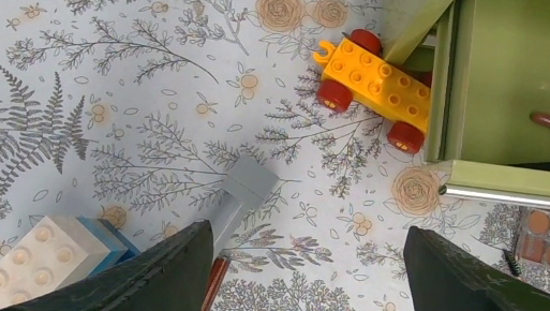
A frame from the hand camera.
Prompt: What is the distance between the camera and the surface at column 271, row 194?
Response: 35.5 centimeters

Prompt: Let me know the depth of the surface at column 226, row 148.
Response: 36.1 centimeters

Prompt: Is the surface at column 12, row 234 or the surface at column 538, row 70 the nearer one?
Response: the surface at column 538, row 70

